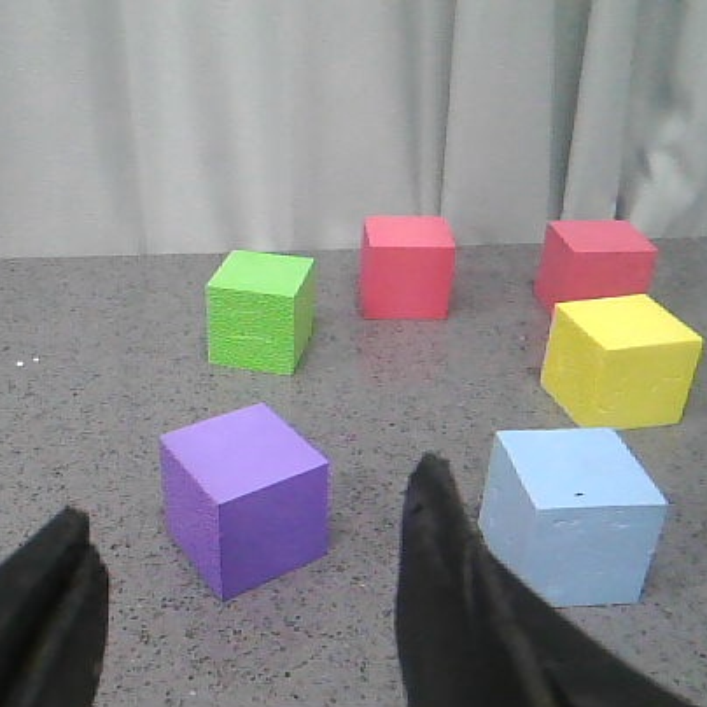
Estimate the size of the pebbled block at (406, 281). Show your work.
Real size ≈ 7.5 cm
Edges: (406, 217), (406, 317)
Size in pixels = 317 - 217 = 100 px
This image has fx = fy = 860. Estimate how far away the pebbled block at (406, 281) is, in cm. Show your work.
Depth = focal length · real size / size in pixels = 860 · 7.5 / 100 = 64.5 cm
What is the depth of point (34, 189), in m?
0.71
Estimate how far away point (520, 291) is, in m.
0.69
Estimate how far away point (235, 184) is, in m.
0.73
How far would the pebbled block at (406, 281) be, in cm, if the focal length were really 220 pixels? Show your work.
Depth = focal length · real size / size in pixels = 220 · 7.5 / 100 = 16.5 cm
